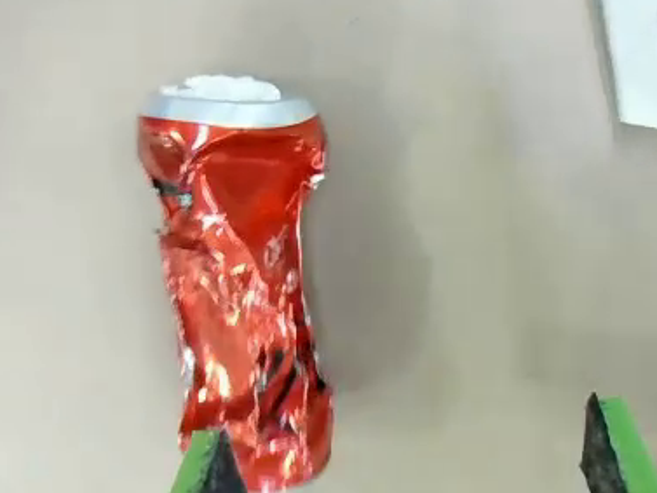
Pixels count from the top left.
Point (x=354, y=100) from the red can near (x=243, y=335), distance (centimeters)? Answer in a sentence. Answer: The Euclidean distance from point (x=354, y=100) to the red can near (x=243, y=335) measures 8 centimetres.
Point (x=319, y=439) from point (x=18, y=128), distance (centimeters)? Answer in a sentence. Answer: The Euclidean distance from point (x=319, y=439) to point (x=18, y=128) measures 16 centimetres.
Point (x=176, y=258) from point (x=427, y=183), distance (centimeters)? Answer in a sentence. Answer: The Euclidean distance from point (x=176, y=258) to point (x=427, y=183) measures 8 centimetres.
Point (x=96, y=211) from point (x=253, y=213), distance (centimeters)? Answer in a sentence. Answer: The Euclidean distance from point (x=96, y=211) to point (x=253, y=213) measures 8 centimetres.
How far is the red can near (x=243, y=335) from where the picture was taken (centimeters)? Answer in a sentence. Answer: The distance between the lens and the red can near (x=243, y=335) is 18 centimetres.
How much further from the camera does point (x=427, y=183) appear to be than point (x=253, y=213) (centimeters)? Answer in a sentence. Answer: Taking point (x=253, y=213) as the reference, point (x=427, y=183) is farther away by 3 centimetres.
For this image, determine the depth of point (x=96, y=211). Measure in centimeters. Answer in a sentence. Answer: The depth of point (x=96, y=211) is 22 centimetres.
